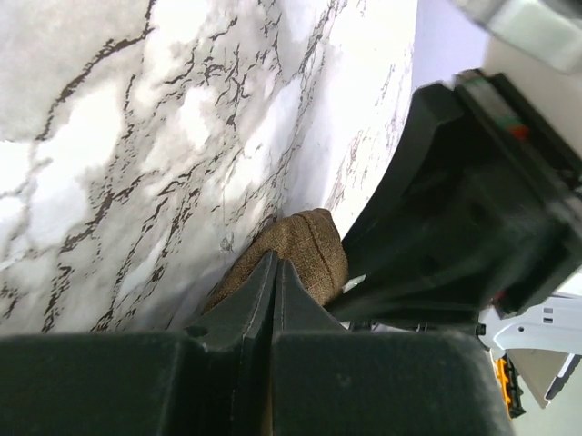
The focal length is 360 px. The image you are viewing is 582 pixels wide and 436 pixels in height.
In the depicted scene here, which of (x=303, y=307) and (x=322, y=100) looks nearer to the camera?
(x=303, y=307)

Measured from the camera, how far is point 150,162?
0.088 m

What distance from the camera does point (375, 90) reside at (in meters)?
0.315

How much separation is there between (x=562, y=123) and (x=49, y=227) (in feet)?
0.430

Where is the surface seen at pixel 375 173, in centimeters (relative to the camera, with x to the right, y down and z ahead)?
(8.9, -5.3, 38.6)

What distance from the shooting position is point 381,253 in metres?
0.157

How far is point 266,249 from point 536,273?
0.103 meters

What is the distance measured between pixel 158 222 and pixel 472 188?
0.092 meters

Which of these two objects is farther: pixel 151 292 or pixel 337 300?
pixel 337 300

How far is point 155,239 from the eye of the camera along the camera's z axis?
0.095 m

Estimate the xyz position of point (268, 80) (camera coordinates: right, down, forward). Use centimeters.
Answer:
(-0.9, -5.4, 13.6)

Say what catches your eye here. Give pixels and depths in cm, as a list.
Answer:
- cloth (310, 243): 15.5 cm

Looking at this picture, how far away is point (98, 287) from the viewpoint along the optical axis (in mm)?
80

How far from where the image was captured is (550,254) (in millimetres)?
118

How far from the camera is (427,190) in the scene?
0.457ft

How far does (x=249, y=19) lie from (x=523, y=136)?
0.095m

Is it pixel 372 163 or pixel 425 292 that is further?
pixel 372 163

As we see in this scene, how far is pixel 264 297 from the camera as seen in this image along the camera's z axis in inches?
3.99
